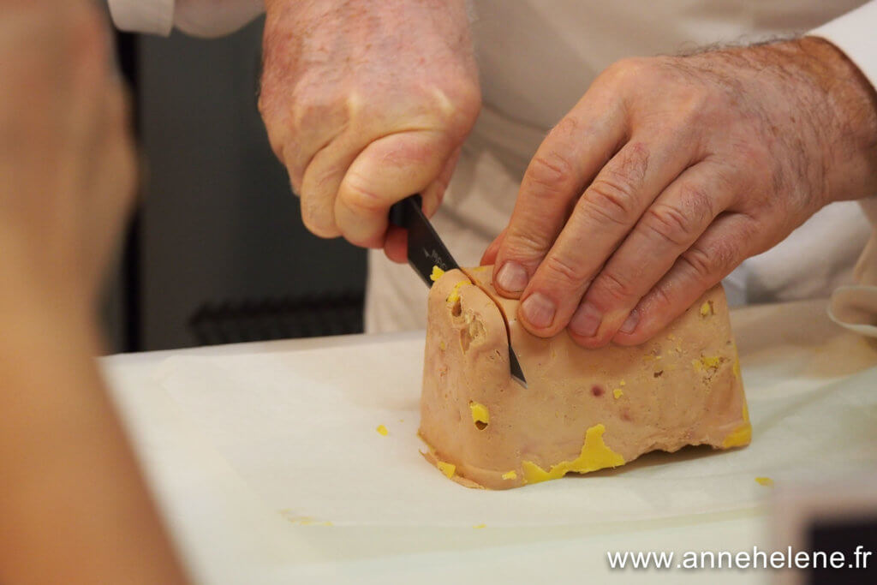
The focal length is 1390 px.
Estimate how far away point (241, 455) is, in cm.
55.0
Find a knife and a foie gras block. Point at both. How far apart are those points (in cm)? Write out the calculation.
Knife: pixel (433, 256), depth: about 58.6 cm
Foie gras block: pixel (568, 390), depth: about 54.5 cm
Difference in the image plane: about 7.5 cm
Depth difference = 58.6 - 54.5 = 4.1 cm
Total distance = sqrt(difference in the image plane^2 + depth difference^2) = sqrt(7.5^2 + 4.1^2) = 8.5 cm
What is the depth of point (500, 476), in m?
0.535
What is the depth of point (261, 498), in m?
0.520
